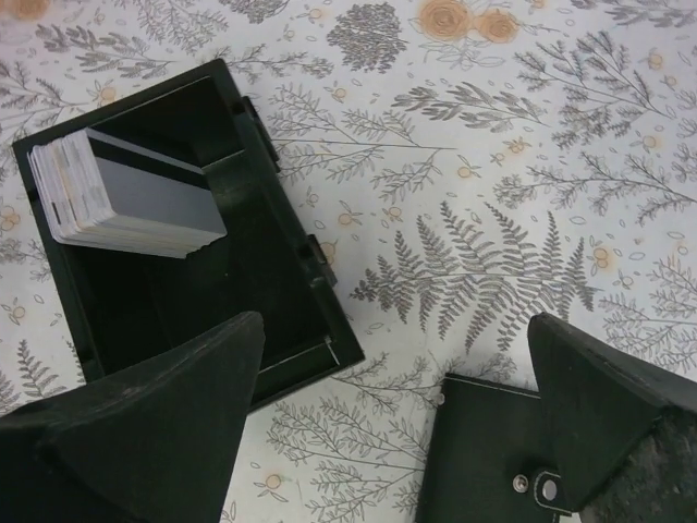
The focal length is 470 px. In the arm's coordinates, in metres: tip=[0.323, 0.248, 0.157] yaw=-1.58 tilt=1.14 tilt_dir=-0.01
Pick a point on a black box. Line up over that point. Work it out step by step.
Black box: at (141, 300)
Spot straight below the gripper: (399, 359)
Gap right in the image ~ -0.157 m
Gap up in the image ~ 0.035 m
Image right, in the arm's axes = (cos(yaw), sin(yaw)) = (cos(-1.58), sin(-1.58)) = (-0.009, -1.000)
Image up, in the arm's axes = (-sin(yaw), cos(yaw)) = (1.000, -0.009)
Move = gap right * image right + gap up * image up = -0.157 * (-0.009, -1.000) + 0.035 * (1.000, -0.009) = (0.036, 0.157) m
New position = tip + move = (0.323, 0.248) + (0.036, 0.157) = (0.359, 0.405) m
Length of the move = sqrt(0.036**2 + 0.157**2) = 0.161 m
Lined up to begin with (within 0.02 m)? 0.161 >= 0.02, so no
